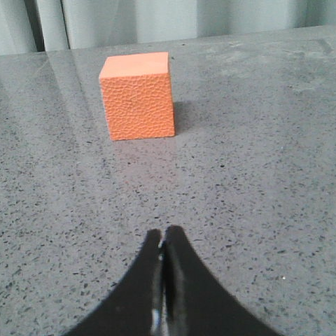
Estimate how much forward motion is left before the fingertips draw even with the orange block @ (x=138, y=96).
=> 19.4 cm along the approach axis.
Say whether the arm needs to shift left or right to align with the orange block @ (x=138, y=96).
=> It's left for the orange block @ (x=138, y=96).
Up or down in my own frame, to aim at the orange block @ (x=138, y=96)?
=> Up.
